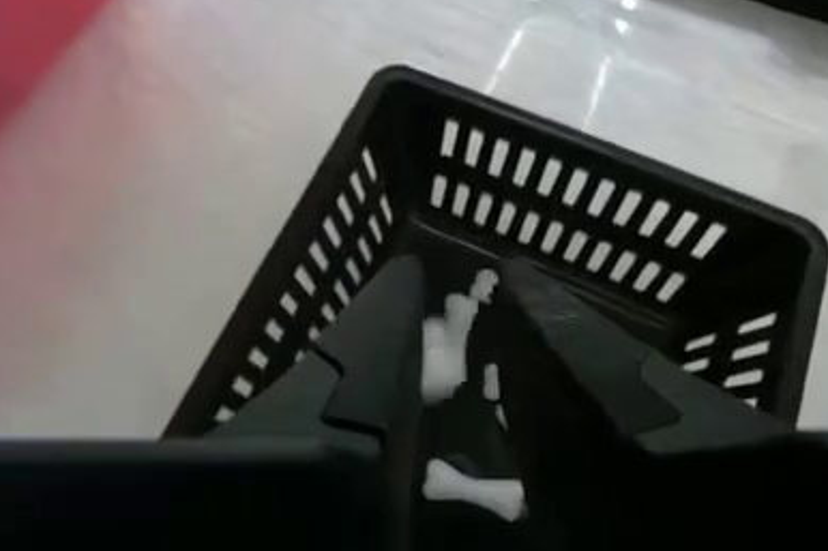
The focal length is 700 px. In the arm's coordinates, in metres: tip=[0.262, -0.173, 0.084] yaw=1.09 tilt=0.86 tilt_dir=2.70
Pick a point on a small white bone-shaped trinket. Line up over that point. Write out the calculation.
Small white bone-shaped trinket: pixel (460, 324)
Spot straight below the gripper: (460, 403)
Error right in the image ≈ 0.000 m
Error up in the image ≈ 0.021 m
Image right, in the arm's axes = (cos(yaw), sin(yaw)) = (cos(1.09), sin(1.09)) = (0.462, 0.887)
Image up, in the arm's axes = (-sin(yaw), cos(yaw)) = (-0.887, 0.462)
Move = error right × image right + error up × image up = 0.000 × (0.462, 0.887) + 0.021 × (-0.887, 0.462) = (-0.019, 0.010) m
Goal = tip + move = (0.262, -0.173) + (-0.019, 0.010) = (0.243, -0.163) m
Length of the move = √((-0.019)² + 0.010²) = 0.021 m
Already lined up (within 0.02 m)? 0.021 ≥ 0.02, so no
